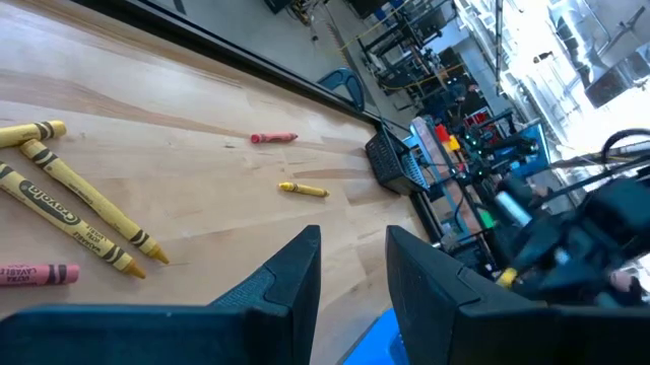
**Question:** If the photo were a map with north at the top, would the yellow crayon @ (35, 150) be north of the pink crayon @ (16, 274)?
**Answer:** yes

**Question:** If a scanner read this picture from top to bottom, which of the pink crayon @ (16, 274) or the yellow crayon @ (35, 150) would get scanned first?
**Answer:** the yellow crayon

**Question:** If the two vertical halves of the frame changed places, would the pink crayon @ (16, 274) be found to the left of the centre line?
**Answer:** no

